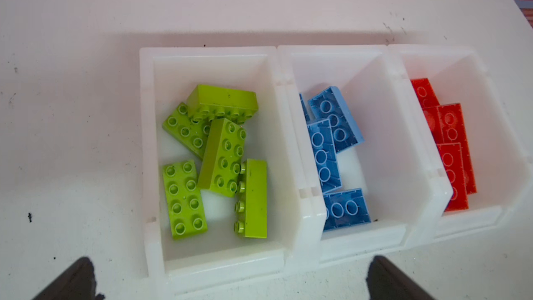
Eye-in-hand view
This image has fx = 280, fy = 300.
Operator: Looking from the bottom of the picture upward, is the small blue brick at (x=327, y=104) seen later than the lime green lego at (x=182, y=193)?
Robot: yes
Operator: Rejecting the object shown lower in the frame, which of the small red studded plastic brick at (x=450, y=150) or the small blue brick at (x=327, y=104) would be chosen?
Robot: the small blue brick
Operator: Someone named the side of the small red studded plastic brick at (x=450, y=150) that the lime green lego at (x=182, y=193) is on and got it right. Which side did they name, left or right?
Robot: left
